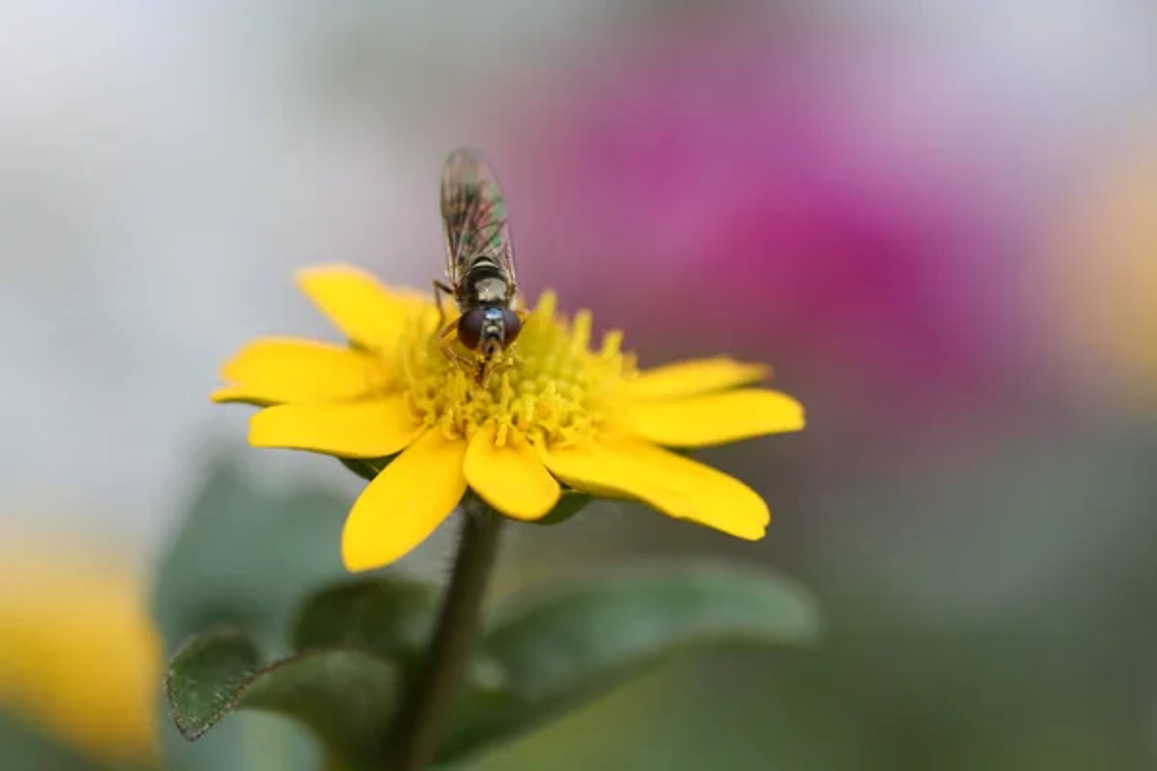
1. Has the fly got more than 30 mm of space between it and the camera? (yes/no)
Yes.
2. Where along the depth axis is the green leaf @ (618, 638), counting from the camera in millimetres?
69
3. Is the yellow flower @ (502, 417) at less than 40 mm from the camera? (yes/no)
No.
4. What is the distance between the camera and the yellow disc florets in millimetres?
67
5. The yellow disc florets @ (519, 380) and the yellow flower @ (502, 417): distance in millimetres?
3
